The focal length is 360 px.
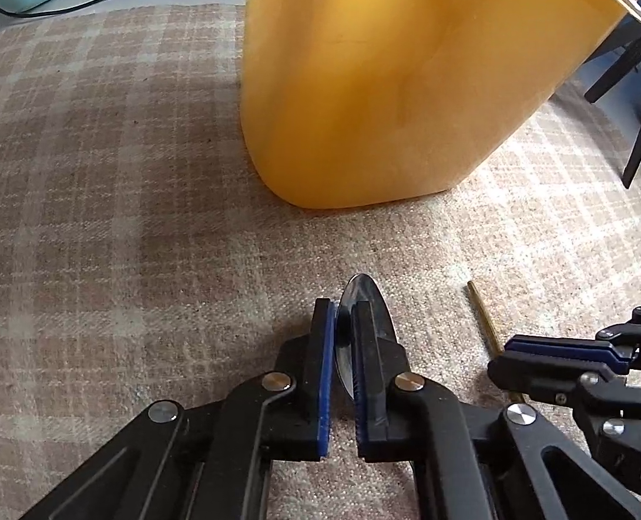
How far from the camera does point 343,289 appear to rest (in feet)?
0.480

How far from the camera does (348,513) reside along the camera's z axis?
0.357ft

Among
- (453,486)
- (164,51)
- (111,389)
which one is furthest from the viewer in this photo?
(164,51)

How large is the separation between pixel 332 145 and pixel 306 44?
39 mm

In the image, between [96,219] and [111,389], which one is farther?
[96,219]

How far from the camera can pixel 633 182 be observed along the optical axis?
10.51 inches

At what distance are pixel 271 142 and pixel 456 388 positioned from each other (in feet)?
0.407

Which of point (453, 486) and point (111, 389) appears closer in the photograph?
point (453, 486)

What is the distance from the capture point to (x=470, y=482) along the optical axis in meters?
0.051

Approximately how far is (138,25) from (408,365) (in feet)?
0.831

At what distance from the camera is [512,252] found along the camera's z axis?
17.8 cm

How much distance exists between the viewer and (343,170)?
0.424 ft

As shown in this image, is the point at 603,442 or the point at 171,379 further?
the point at 171,379

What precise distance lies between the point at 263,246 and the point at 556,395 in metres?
0.131

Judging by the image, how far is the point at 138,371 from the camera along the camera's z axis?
0.370 feet

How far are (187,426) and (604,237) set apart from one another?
0.929ft

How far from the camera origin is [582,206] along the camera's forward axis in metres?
0.218

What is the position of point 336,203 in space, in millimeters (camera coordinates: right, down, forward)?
(7, -24, 153)

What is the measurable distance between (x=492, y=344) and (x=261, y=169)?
13.0 cm

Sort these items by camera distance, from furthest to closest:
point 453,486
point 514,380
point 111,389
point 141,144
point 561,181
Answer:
1. point 561,181
2. point 141,144
3. point 514,380
4. point 111,389
5. point 453,486

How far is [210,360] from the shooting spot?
122 millimetres

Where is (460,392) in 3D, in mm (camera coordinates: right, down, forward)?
(58, 58, 138)

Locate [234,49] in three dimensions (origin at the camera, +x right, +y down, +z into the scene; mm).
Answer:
(-55, -128, 192)
